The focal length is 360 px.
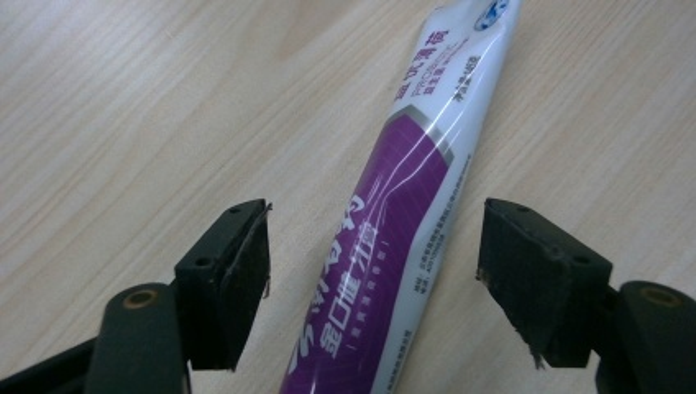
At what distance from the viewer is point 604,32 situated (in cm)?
14.2

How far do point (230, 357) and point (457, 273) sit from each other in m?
0.08

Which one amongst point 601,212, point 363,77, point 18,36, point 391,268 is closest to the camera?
point 391,268

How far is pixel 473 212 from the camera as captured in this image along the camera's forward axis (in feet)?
0.43

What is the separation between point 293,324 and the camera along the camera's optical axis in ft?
0.42

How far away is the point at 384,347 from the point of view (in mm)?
100

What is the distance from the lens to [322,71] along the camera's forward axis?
0.15 m

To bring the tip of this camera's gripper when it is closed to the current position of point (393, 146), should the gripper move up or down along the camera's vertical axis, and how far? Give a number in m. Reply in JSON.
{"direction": "up", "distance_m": 0.023}

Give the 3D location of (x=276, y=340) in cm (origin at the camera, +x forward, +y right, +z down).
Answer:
(12.6, -2.5, 5.1)

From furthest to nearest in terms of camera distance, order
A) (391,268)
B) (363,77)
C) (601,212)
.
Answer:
(363,77) > (601,212) > (391,268)

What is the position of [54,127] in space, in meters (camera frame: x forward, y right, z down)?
(0.160, -0.133, -0.032)

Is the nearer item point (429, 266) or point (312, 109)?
point (429, 266)

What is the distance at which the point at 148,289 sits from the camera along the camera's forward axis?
0.07m

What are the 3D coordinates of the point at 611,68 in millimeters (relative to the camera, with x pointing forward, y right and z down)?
(138, 103, -50)

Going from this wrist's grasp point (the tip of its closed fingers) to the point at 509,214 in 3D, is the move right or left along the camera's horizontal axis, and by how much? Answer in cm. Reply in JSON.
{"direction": "right", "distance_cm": 2.9}

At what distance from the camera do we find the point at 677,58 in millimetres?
136

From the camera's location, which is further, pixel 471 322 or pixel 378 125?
pixel 378 125

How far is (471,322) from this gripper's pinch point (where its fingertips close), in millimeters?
48

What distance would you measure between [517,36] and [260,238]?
132 mm

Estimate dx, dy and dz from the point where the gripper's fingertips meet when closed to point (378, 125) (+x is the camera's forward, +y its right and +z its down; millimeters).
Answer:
(29, 2, -36)

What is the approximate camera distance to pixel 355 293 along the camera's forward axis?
0.323 feet

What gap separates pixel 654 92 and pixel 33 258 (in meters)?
0.25

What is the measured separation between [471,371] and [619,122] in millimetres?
106

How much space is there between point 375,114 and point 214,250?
9.3 centimetres

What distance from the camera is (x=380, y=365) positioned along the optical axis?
9.8 cm

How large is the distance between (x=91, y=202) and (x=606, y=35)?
8.73 inches

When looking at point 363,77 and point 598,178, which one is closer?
point 598,178
